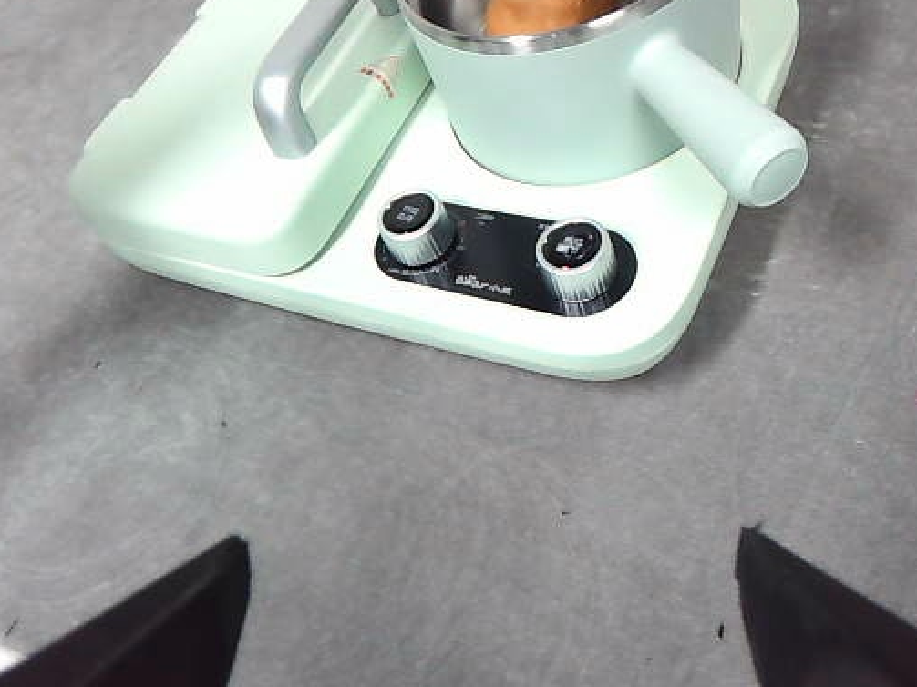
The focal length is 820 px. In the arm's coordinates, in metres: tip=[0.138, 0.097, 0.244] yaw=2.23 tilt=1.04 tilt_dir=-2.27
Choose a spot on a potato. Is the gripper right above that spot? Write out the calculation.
Potato: at (533, 15)
Spot straight below the gripper: below the image
Gap right in the image: about -0.010 m
Gap up in the image: about 0.267 m
Image right, in the arm's axes = (cos(yaw), sin(yaw)) = (cos(2.23), sin(2.23)) = (-0.612, 0.790)
Image up, in the arm's axes = (-sin(yaw), cos(yaw)) = (-0.790, -0.612)
Move = gap right * image right + gap up * image up = -0.010 * (-0.612, 0.790) + 0.267 * (-0.790, -0.612) = (-0.205, -0.171) m
Target = tip + move = (0.138, 0.097) + (-0.205, -0.171) = (-0.067, -0.074) m
Distance to move = sqrt((-0.205)^2 + (-0.171)^2) = 0.267 m
Lined up (within 0.02 m)? 0.267 >= 0.02, so no
